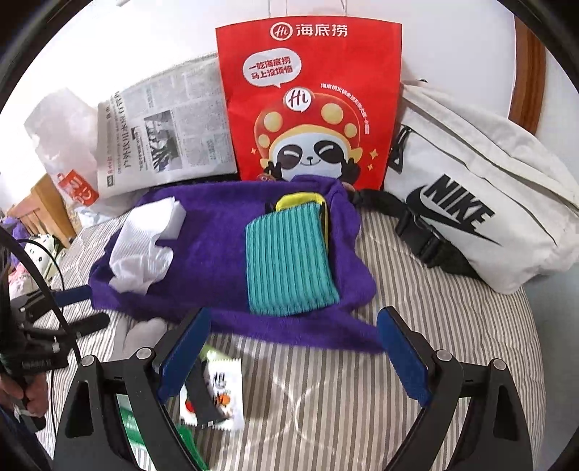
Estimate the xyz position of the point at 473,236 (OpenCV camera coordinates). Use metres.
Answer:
(0.217, -0.012, 0.206)

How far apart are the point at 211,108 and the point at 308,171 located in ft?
0.56

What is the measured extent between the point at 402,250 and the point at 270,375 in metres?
0.22

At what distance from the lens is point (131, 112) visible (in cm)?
24.6

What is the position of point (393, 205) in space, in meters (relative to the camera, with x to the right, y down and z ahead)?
(0.147, -0.061, 0.303)

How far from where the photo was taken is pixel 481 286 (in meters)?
0.22

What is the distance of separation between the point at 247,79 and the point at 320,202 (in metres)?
0.19

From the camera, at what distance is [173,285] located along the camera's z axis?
24.8 centimetres

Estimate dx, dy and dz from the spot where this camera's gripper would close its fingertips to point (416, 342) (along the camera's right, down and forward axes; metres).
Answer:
(0.049, 0.003, -0.054)

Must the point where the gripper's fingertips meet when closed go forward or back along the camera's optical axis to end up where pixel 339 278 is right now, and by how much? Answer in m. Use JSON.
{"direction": "forward", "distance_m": 0.077}

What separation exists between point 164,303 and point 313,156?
262 mm

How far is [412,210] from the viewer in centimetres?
25.9

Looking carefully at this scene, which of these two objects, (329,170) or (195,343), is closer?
(195,343)

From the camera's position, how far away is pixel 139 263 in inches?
9.21

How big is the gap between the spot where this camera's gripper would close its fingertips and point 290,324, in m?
0.06

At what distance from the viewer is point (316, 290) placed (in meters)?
0.19

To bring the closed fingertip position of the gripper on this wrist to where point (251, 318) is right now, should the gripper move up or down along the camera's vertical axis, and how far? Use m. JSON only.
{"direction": "down", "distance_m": 0.026}

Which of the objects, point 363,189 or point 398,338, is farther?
point 363,189

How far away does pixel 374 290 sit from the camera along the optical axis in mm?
210

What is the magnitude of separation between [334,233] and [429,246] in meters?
0.12

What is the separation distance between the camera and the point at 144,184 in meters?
0.32

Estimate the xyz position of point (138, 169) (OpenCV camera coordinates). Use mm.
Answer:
(-273, -135, 305)

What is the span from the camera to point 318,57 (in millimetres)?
194

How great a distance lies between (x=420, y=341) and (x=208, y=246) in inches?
10.65

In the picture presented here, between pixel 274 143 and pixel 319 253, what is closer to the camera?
pixel 319 253

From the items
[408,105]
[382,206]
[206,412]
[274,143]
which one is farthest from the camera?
[382,206]

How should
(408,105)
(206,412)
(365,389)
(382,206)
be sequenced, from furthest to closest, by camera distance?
(382,206)
(408,105)
(365,389)
(206,412)
